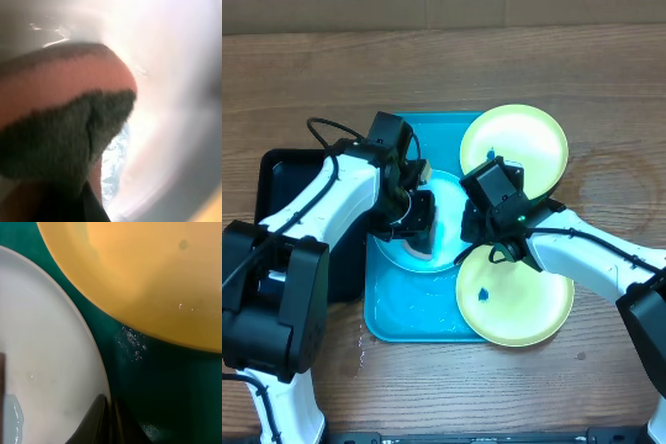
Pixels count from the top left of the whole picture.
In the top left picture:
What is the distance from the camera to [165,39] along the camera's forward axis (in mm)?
98

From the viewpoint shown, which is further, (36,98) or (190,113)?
(190,113)

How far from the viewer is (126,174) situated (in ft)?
0.403

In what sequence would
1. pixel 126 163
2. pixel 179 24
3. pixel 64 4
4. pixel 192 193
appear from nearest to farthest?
pixel 64 4 → pixel 179 24 → pixel 126 163 → pixel 192 193

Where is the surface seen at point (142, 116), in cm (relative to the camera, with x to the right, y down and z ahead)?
(1.4, 0.2, 11.0)

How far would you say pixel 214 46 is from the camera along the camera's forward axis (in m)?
0.110

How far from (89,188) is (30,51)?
0.052m

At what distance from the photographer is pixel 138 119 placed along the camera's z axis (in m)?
0.110

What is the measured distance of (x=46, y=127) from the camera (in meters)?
0.076

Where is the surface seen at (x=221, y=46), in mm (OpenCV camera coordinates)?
(47, -28, 111)

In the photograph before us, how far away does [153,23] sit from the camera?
9.2 centimetres

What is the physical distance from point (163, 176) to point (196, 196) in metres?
0.023

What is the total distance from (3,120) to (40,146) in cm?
1.5

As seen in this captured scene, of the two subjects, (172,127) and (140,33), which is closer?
(140,33)

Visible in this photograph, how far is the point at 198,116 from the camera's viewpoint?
125 millimetres

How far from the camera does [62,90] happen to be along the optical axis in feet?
0.255
